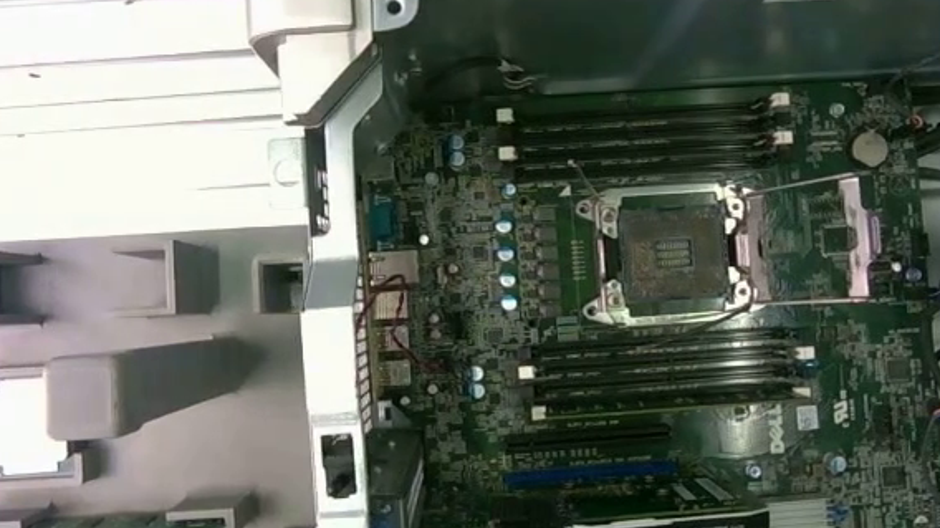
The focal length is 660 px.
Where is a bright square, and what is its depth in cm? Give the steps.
Location: (22, 426)
Opposite edges: (20, 378), (29, 475)
Size in pixels = sqrt((29 - 20)^2 + (475 - 378)^2) = 97 px
Actual size ≈ 5.2 cm
Distance from the camera = focal length * actual size / size in pixels = 660 * 5.2 / 97 = 35.4 cm
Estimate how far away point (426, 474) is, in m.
0.353
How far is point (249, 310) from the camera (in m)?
0.367
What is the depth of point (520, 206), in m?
0.360
